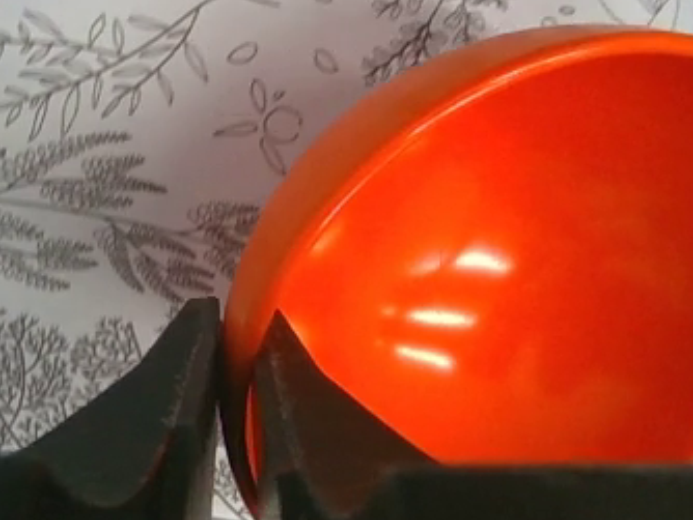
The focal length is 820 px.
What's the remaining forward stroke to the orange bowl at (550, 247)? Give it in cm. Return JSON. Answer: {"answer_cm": 2.0}
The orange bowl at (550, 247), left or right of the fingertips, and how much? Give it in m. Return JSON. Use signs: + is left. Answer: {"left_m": -0.064}
